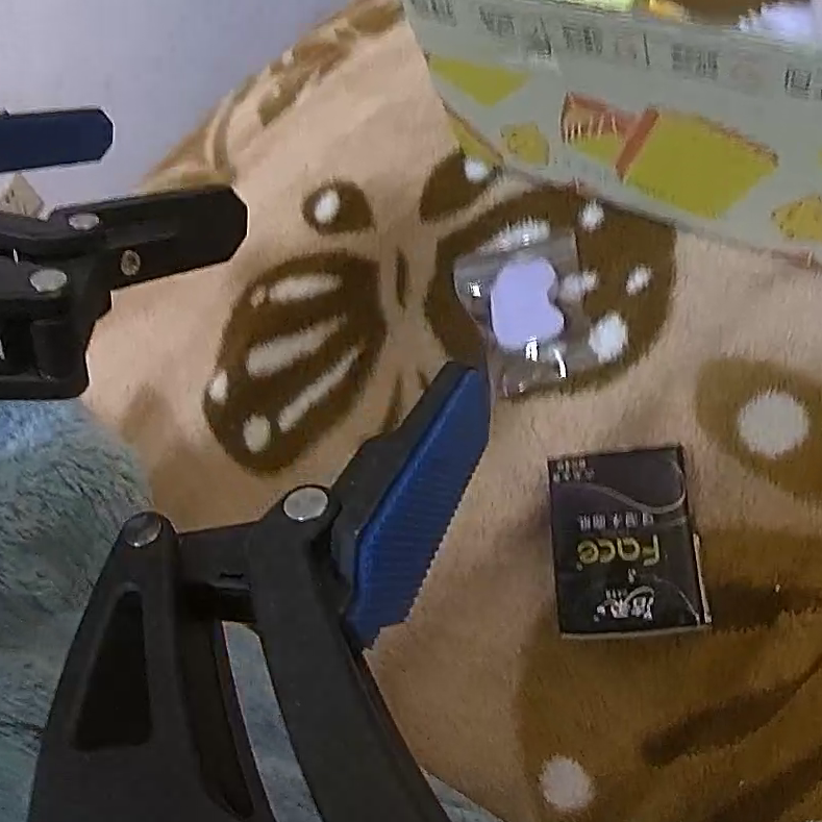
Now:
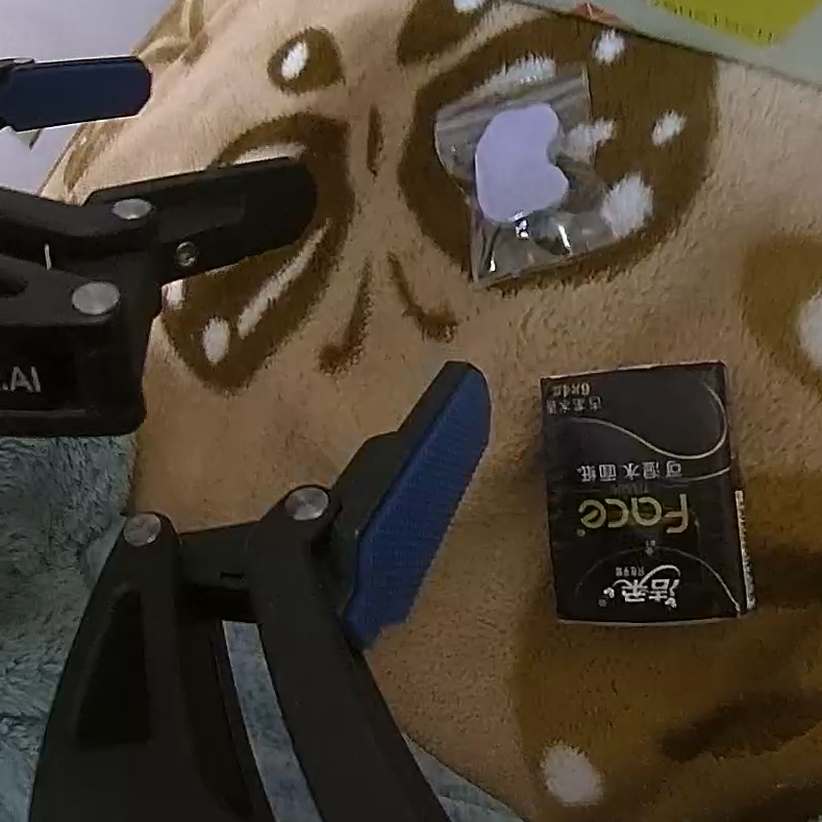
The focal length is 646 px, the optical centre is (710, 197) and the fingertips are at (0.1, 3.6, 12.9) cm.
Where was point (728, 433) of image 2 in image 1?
[687, 495]
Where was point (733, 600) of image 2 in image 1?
[695, 614]
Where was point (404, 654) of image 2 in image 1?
[421, 686]
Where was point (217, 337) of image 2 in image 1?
[258, 430]
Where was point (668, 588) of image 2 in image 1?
[645, 604]
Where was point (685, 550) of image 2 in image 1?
[657, 576]
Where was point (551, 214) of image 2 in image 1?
[550, 342]
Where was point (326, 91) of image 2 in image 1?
[358, 235]
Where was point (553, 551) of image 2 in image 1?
[557, 582]
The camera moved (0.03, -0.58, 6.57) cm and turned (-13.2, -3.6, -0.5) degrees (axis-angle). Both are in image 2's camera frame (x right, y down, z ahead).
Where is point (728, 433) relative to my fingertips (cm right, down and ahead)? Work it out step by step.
In image 1: (687, 495)
Lens distortion: too large to triangulate
Depth ≈ 14.3 cm
Right of the camera ≈ 0.4 cm
Down from the camera ≈ 5.5 cm
From the fingertips = (right, down, depth) − fingertips = (0.4, 5.5, 14.3) − (0.1, 3.6, 12.9) = (0.3, 1.9, 1.4) cm
Between the fingers? no
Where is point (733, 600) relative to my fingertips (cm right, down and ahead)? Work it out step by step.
In image 1: (695, 614)
Lens distortion: too large to triangulate
Depth ≈ 12.5 cm
Right of the camera ≈ 0.5 cm
Down from the camera ≈ 9.1 cm
From the fingertips = (right, down, depth) − fingertips = (0.5, 9.1, 12.5) − (0.1, 3.6, 12.9) = (0.4, 5.5, -0.4) cm
Between the fingers? no
